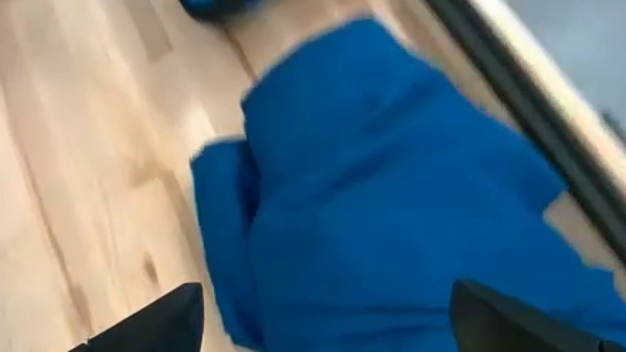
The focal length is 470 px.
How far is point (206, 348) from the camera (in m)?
0.337
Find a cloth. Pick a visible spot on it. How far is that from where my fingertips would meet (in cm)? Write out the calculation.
Where the fingertips would meet: at (339, 310), depth ≈ 10.9 cm
Cloth: at (376, 197), depth ≈ 24.3 cm
Ahead = object depth − fingertip depth = 24.3 − 10.9 = 13.4 cm
Right of the fingertips ≈ 3.2 cm
Down from the fingertips ≈ -3.6 cm
Distance = √(ahead² + right² + down²) = √(13.4² + 3.2² + (-3.6)²) = 14.2 cm
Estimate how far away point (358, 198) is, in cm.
24.3
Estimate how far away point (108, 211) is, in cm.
38.0
